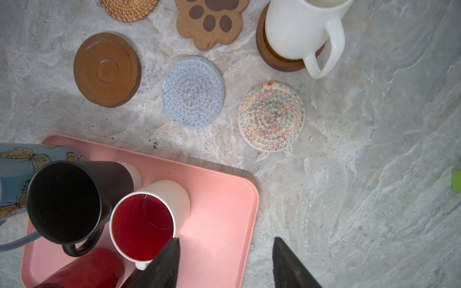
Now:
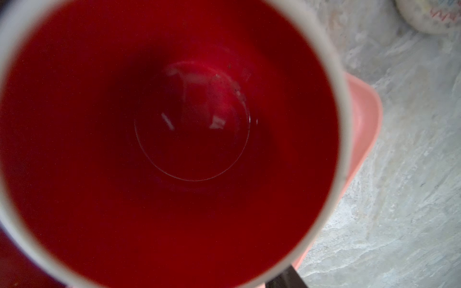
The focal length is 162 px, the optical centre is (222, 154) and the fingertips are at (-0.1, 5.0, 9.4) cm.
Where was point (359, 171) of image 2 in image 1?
[268, 218]
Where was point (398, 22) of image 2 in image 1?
[256, 150]
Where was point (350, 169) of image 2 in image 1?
[250, 221]
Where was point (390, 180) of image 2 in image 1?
[293, 223]
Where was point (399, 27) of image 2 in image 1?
[257, 151]
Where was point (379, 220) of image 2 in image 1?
[301, 253]
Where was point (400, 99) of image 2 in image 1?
[274, 178]
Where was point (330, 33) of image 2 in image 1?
[225, 159]
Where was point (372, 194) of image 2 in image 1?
[285, 233]
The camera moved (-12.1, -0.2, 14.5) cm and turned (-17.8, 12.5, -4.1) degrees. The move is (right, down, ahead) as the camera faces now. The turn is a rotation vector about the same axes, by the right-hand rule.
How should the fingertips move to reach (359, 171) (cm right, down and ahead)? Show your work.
In image 1: (268, 218)
Lens distortion: small
Without the rotation = (268, 218) rotated by (17.8, -12.5, 4.1) degrees = (227, 165)
Parallax in x = 227 - 359 = -132 px
Pixels from centre = 227 - 222 = 5 px
Depth = (focal length × move right - pixels from centre × move ahead) / parallax = (162 × (-12.1) - 5 × 14.5) / (-132) = (-1960.2 - 72.5) / (-132) = -2032.7 / (-132) = 15.4 cm
Right of the camera = (x - centre x) × depth / focal length = (359 - 222) × 15.4 / 162 = 13.0 cm
Down from the camera = (y - centre y) × depth / focal length = (171 - 154) × 15.4 / 162 = 1.6 cm
From the fingertips = (right, down, depth) - fingertips = (13.0, 1.6, 15.4) - (-0.1, 5.0, 9.4) = (13.1, -3.4, 6.0) cm
Between the fingers? no
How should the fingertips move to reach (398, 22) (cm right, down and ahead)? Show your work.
In image 1: (256, 150)
Lens distortion: small
Without the rotation = (256, 150) rotated by (17.8, -12.5, 4.1) degrees = (223, 99)
Parallax in x = 223 - 398 = -175 px
Pixels from centre = 223 - 222 = 1 px
Depth = (focal length × move right - pixels from centre × move ahead) / parallax = (162 × (-12.1) - 1 × 14.5) / (-175) = (-1960.2 - 14.5) / (-175) = -1974.7 / (-175) = 11.3 cm
Right of the camera ≈ 12.3 cm
Down from the camera ≈ -8.6 cm
From the fingertips = (right, down, depth) - fingertips = (12.3, -8.6, 11.3) - (-0.1, 5.0, 9.4) = (12.4, -13.6, 1.9) cm
Between the fingers? no
